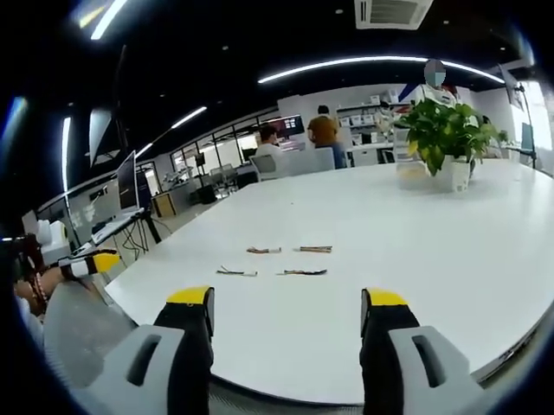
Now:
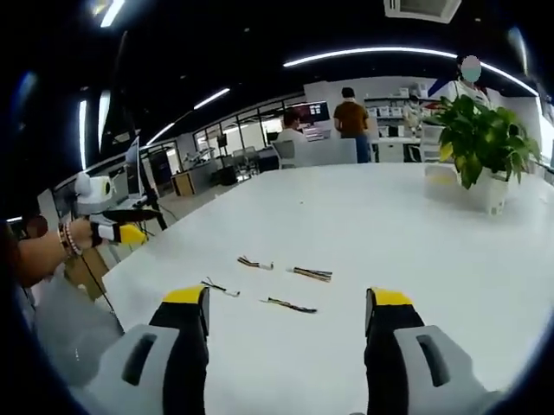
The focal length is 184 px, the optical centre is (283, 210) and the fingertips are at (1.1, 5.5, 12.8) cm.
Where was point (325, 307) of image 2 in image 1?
[332, 269]
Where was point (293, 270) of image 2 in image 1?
[299, 249]
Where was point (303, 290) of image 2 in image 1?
[311, 261]
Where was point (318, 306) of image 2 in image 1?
[327, 268]
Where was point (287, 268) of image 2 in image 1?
[294, 248]
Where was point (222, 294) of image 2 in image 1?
[239, 277]
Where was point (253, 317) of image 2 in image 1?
[270, 288]
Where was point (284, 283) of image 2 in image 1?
[294, 259]
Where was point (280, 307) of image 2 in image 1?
[294, 276]
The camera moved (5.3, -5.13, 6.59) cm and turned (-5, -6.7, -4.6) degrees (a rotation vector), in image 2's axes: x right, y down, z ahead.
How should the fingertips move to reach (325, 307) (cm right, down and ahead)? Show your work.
Match in image 1: (332, 269)
Lens distortion: too large to triangulate
Estimated depth ≈ 22.2 cm
Right of the camera ≈ 5.7 cm
Down from the camera ≈ 13.4 cm
Offset = (right, down, depth) − fingertips = (5.7, 13.4, 22.2) − (1.1, 5.5, 12.8) = (4.6, 7.9, 9.4) cm
Between the fingers? no
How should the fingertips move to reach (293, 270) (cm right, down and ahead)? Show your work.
Match in image 1: (299, 249)
Lens distortion: small
Corrected for the turn = (299, 249) rotated by (5, 6.7, 4.6) degrees = (318, 235)
Shift in y = 235 − 270 = -35 px
Pixels from centre = 235 − 210 = 25 px
Depth = (focal length × move down − pixels from centre × move ahead) / shift = (184 × (-5.13) − 25 × 6.59) / (-35) = (-943.92 − 164.75) / (-35) = -1108.67 / (-35) = 31.7 cm
Right of the camera ≈ 1.9 cm
Down from the camera ≈ 10.8 cm
Offset = (right, down, depth) − fingertips = (1.9, 10.8, 31.7) − (1.1, 5.5, 12.8) = (0.8, 5.3, 18.9) cm
Between the fingers? no
